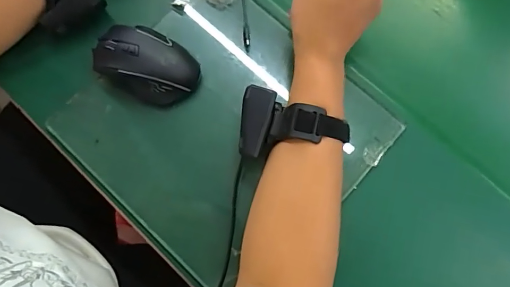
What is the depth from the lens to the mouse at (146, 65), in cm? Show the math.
Edges: (102, 35), (194, 91)
Actual span across the view ≈ 12.2 cm
Span in pixels = sqrt((194 - 102)^2 + (91 - 35)^2) = 108 px
Focal length ≈ 390 px
Depth = focal length * actual span / span in pixels = 390 * 12.2 / 108 = 44.1 cm
